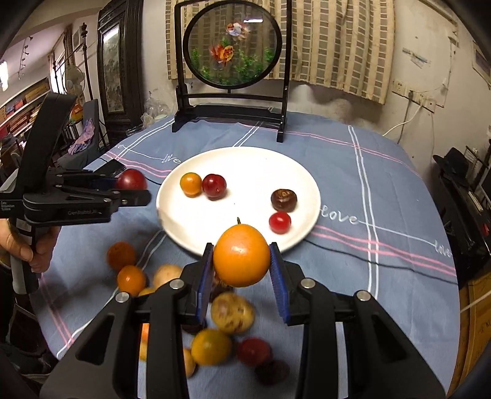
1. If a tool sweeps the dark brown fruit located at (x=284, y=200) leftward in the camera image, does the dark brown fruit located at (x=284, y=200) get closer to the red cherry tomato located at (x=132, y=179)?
yes
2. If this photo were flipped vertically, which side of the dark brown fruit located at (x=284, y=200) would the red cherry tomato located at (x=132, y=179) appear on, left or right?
left
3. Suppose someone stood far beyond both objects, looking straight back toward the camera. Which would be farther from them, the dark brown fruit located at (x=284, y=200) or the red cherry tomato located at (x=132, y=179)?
the red cherry tomato
